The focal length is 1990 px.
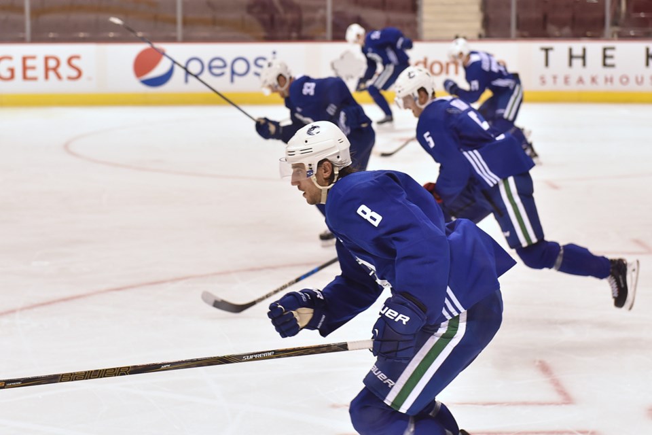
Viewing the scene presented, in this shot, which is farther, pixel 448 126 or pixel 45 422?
pixel 448 126

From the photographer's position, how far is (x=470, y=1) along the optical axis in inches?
1044

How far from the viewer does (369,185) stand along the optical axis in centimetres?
425

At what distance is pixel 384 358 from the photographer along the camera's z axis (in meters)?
4.46

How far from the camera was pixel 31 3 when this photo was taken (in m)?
25.2

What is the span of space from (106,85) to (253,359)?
20.5 m

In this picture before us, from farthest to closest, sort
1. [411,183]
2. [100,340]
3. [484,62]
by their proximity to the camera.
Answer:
1. [484,62]
2. [100,340]
3. [411,183]

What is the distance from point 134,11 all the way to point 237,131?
584cm

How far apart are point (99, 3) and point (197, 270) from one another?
16569 mm

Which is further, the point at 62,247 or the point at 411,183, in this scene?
the point at 62,247

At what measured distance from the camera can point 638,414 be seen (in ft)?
20.0

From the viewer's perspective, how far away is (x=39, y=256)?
10.4m

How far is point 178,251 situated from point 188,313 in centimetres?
226

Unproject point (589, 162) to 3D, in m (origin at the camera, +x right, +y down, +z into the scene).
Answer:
(2.20, -0.46, 16.59)

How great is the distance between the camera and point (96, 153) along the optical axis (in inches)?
698

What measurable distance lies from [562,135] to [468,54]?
278 cm

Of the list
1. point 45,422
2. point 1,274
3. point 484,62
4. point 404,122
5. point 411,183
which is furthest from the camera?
point 404,122

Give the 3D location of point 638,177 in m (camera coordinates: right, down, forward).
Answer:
(2.37, -0.31, 15.03)

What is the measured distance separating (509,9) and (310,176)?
2148 centimetres

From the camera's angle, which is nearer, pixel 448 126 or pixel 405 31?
pixel 448 126

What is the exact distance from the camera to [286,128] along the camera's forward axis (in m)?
11.3

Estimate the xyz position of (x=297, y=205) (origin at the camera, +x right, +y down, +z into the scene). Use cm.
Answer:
(-19, -8, 1320)

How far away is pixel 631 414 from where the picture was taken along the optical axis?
6090 millimetres
